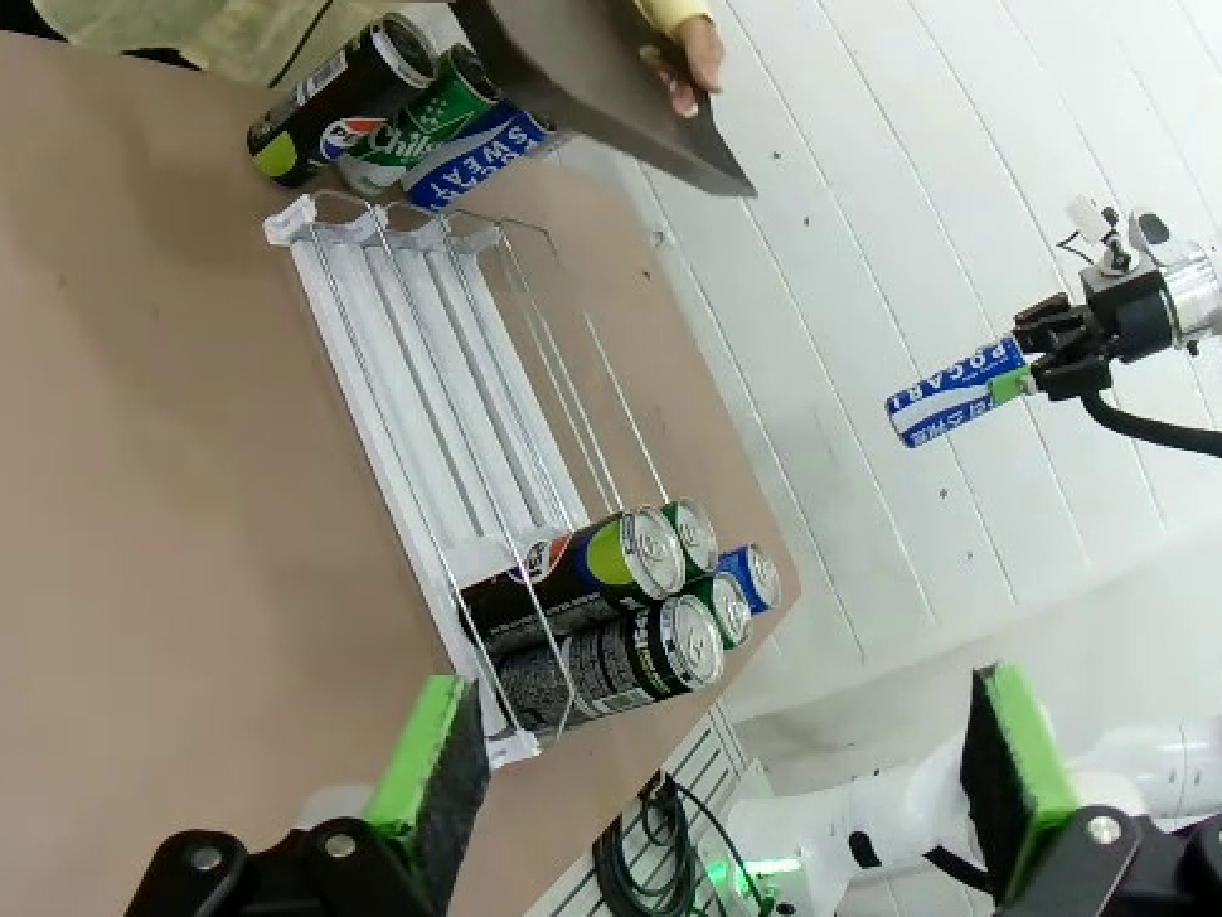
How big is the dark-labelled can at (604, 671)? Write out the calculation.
Physical span ≈ 13.4 cm
Opposite edges: (510, 705), (717, 632)
Apparent span = √((717 − 510)² + (705 − 632)²) = 219 px
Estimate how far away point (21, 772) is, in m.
0.297
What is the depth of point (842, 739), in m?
2.004
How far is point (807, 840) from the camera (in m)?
0.927
